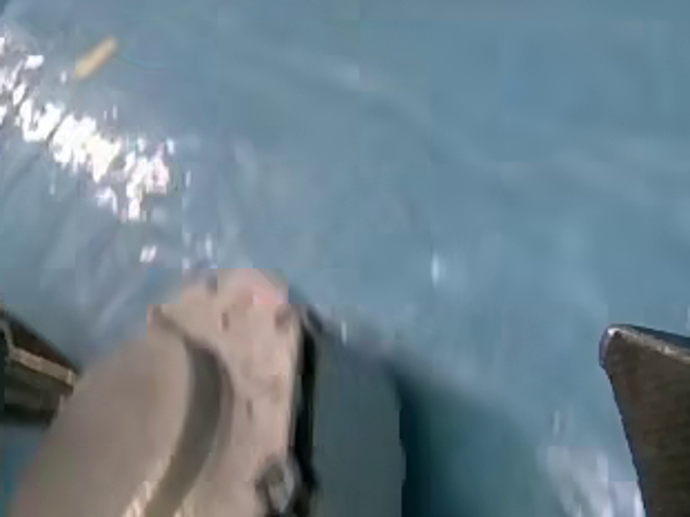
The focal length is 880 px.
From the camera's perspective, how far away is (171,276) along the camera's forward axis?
0.263 metres

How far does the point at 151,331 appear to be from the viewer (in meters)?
0.179

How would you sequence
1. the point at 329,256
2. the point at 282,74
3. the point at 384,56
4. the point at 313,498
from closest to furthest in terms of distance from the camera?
the point at 313,498
the point at 329,256
the point at 384,56
the point at 282,74

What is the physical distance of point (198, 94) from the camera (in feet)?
1.038

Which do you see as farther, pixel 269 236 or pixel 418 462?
pixel 269 236

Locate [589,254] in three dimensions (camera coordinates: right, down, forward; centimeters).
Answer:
(4.6, -0.1, 17.9)

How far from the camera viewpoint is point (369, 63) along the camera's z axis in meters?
0.258

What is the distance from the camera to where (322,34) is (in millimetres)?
283

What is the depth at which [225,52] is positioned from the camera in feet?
1.052

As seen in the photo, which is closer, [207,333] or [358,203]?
[207,333]

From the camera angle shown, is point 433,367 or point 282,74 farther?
point 282,74

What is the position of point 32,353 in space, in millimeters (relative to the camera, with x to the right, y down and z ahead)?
(-71, 22, 191)

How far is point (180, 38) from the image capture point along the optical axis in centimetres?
35.4

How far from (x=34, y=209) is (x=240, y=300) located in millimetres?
216

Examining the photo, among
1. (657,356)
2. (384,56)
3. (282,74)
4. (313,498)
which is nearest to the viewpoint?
(657,356)

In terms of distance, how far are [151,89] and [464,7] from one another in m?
0.148

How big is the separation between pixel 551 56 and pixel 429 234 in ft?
0.165

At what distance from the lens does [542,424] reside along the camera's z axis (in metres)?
0.165

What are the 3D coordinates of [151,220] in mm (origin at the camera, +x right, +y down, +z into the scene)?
(-65, -12, 290)

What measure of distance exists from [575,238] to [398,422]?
5.1 centimetres

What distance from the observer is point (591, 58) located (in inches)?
8.10

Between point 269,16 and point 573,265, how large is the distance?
0.574 ft

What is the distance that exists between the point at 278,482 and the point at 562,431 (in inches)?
2.12
